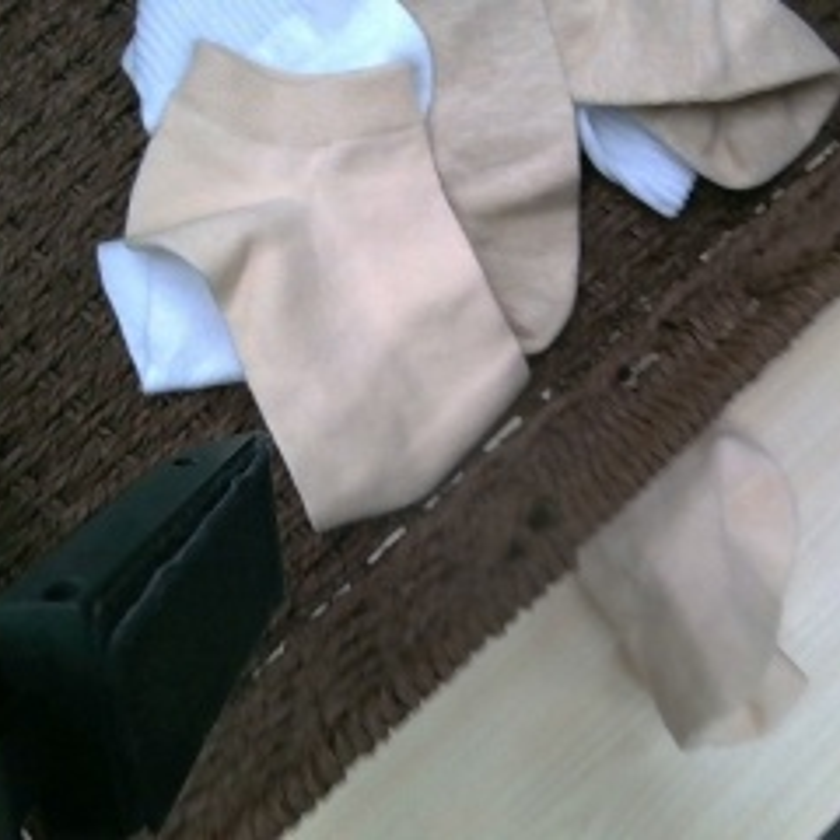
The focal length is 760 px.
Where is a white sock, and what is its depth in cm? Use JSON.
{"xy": [631, 159], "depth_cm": 24.6}
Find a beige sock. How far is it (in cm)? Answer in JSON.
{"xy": [288, 197], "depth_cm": 22.4}
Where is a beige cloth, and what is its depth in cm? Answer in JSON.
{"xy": [687, 558], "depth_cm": 27.1}
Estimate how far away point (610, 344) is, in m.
0.250
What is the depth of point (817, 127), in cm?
24.7
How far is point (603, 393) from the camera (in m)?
0.208
